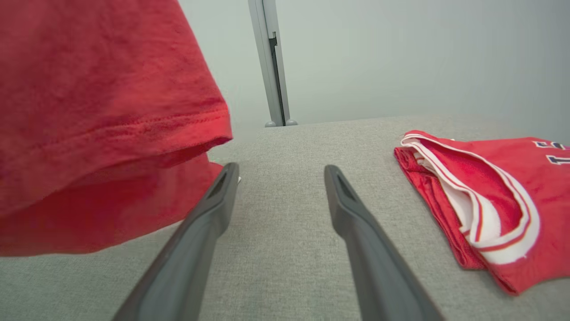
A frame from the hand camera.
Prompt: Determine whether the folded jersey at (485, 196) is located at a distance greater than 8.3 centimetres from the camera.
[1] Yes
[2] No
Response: [1]

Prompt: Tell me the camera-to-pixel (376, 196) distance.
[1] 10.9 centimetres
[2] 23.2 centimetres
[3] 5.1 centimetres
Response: [2]

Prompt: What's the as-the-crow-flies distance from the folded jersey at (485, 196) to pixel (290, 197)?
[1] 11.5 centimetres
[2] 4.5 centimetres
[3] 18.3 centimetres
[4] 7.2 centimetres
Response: [3]

